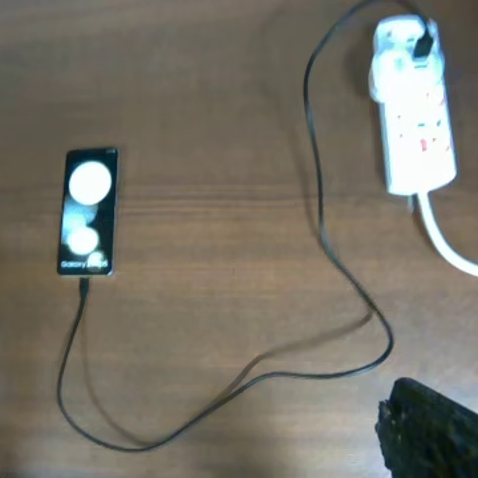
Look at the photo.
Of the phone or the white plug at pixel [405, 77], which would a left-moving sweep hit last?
the phone
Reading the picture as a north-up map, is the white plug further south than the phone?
no
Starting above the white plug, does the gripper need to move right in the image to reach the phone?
no
